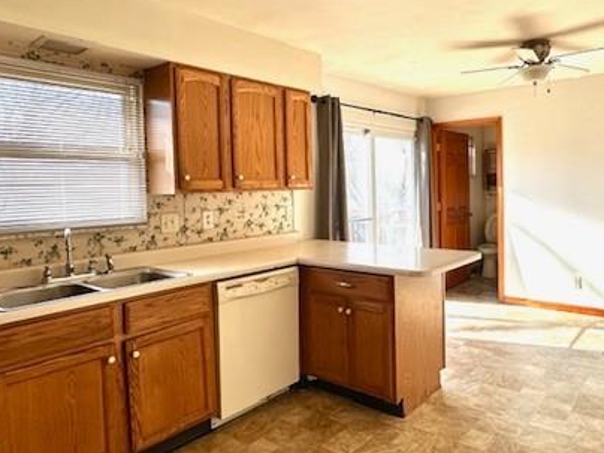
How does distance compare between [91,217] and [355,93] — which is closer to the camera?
[91,217]

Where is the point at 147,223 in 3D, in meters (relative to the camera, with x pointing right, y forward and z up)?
(-0.93, 3.09, 0.01)

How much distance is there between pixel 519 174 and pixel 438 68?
5.36 feet

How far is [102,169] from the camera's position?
292 centimetres

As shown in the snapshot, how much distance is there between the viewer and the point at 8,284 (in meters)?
2.45

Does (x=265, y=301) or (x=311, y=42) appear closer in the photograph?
(x=265, y=301)

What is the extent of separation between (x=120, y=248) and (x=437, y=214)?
13.9 ft

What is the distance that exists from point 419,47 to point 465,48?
1.19 ft

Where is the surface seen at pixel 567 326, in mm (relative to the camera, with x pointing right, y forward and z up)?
(2409, 4686, -919)

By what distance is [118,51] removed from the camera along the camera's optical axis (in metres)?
2.71

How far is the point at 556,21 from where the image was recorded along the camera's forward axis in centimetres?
338

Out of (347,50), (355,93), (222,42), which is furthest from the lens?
(355,93)

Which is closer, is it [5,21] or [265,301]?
[5,21]

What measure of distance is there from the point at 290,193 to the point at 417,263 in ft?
5.37

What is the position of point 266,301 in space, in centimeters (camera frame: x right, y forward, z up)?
(-21, 301, -44)

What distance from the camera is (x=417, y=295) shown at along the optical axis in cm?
303

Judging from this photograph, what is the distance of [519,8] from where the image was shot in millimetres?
3124

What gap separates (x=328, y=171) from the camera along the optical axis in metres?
4.40

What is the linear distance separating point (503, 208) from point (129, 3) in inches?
171

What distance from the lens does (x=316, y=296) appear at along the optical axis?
10.4 feet

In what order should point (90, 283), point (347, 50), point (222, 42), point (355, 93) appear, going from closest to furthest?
point (90, 283), point (222, 42), point (347, 50), point (355, 93)

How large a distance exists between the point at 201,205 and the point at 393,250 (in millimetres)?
1307

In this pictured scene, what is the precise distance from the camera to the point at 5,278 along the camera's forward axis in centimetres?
245
